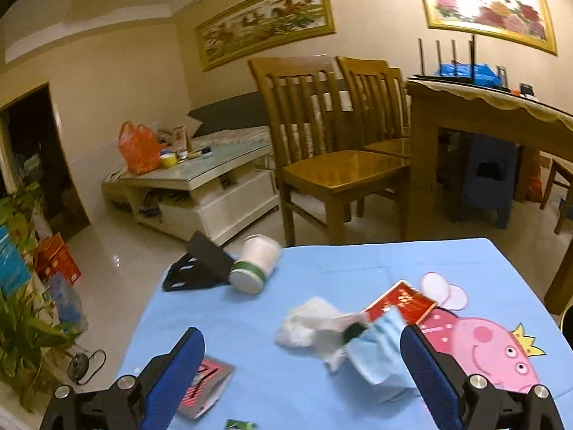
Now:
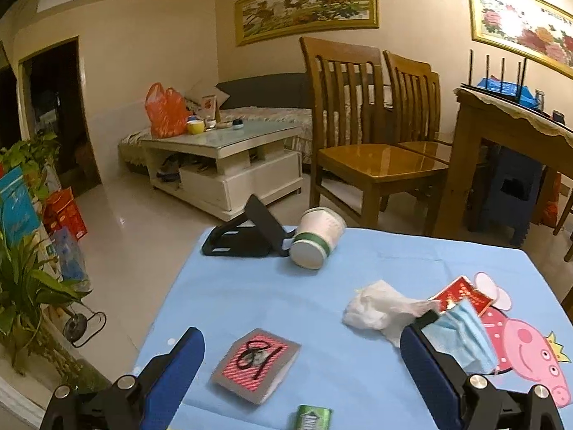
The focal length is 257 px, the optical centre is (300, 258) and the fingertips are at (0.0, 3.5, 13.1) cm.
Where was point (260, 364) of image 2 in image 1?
[196, 385]
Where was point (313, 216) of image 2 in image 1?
[249, 244]
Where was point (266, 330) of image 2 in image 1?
[208, 354]
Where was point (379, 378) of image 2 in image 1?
[306, 394]
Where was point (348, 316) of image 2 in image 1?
[278, 336]
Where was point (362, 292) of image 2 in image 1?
[294, 311]
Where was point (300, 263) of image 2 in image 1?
[243, 289]
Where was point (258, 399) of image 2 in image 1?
[194, 414]
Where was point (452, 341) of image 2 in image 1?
[372, 355]
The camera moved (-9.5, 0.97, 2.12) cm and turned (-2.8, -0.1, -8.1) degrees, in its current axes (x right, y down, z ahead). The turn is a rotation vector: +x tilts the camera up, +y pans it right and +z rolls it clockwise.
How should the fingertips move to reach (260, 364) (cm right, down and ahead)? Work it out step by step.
Match in image 1: (196, 385)
Lens distortion: too large to triangulate
Depth ~ 22.8 cm
Right of the camera ~ -3.8 cm
Down from the camera ~ 10.1 cm
Offset = (right, down, depth) - fingertips = (-3.8, 10.1, 22.8) - (0.0, 3.5, 13.1) = (-3.8, 6.6, 9.7) cm
Between the fingers? no
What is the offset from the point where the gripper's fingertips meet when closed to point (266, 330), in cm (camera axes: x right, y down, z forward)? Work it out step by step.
Match in image 1: (208, 354)
Lens distortion: too large to triangulate
Depth ~ 29.0 cm
Right of the camera ~ -3.9 cm
Down from the camera ~ 8.4 cm
Offset = (right, down, depth) - fingertips = (-3.9, 8.4, 29.0) - (0.0, 3.5, 13.1) = (-3.9, 4.9, 15.9) cm
Between the fingers? no
